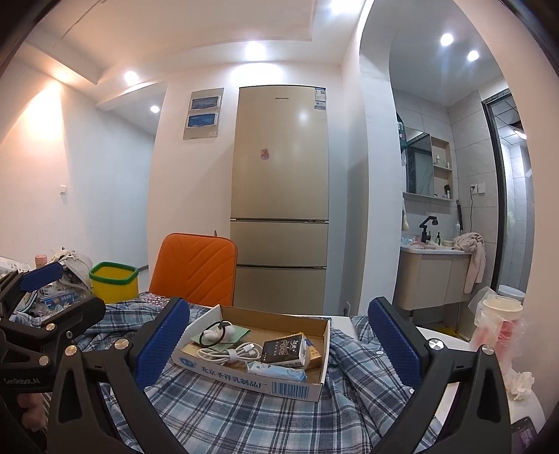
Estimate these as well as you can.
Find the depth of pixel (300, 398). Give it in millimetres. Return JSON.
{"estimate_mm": 225}
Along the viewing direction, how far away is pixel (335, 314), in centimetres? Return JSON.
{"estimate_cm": 166.1}
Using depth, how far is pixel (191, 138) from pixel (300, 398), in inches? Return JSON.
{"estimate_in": 74.0}
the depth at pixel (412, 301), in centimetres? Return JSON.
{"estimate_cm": 119.6}
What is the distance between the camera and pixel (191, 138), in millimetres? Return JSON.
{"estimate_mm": 1585}
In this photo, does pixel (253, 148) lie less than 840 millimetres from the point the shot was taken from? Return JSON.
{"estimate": false}
